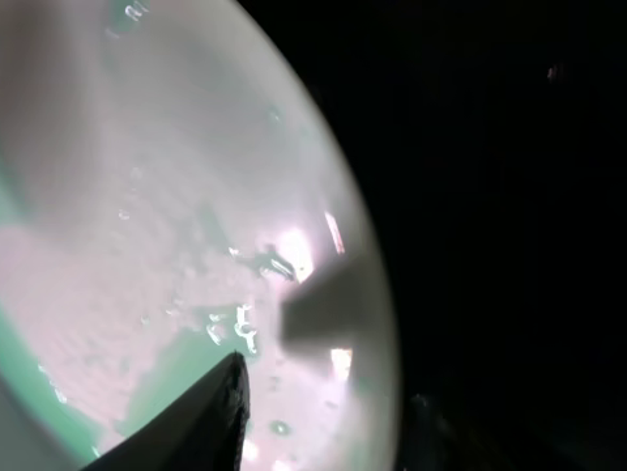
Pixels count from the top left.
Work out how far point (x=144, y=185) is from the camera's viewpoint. 4.3 in
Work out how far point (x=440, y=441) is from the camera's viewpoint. 3.4 in
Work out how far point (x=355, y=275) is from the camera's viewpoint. 3.7 in
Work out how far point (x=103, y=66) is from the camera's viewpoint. 4.1 in
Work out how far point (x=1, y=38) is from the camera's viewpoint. 4.4 in
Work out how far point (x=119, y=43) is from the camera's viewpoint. 3.9 in
